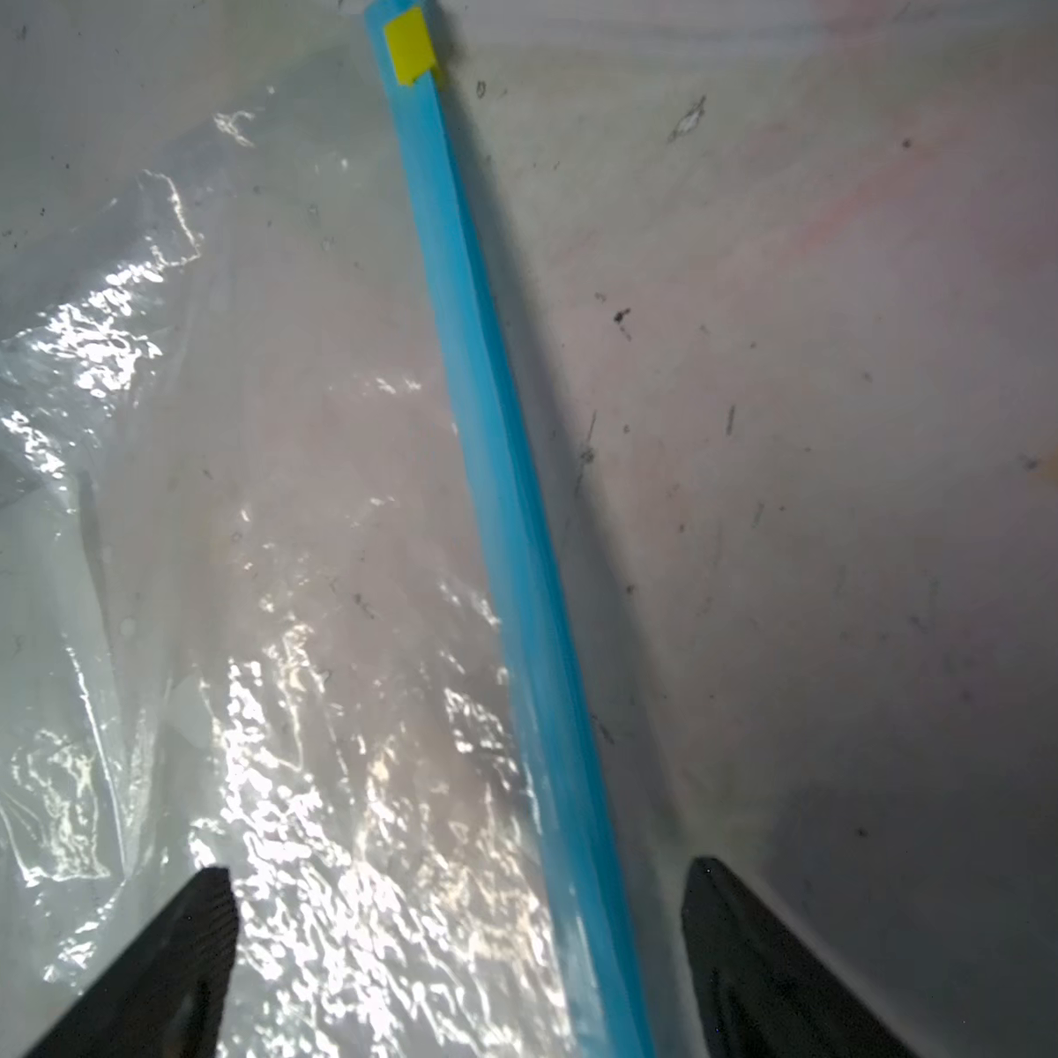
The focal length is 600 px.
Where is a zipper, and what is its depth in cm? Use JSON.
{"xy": [503, 512], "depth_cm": 12.6}
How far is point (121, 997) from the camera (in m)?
0.067
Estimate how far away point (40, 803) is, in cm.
18.8
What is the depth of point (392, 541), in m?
0.139
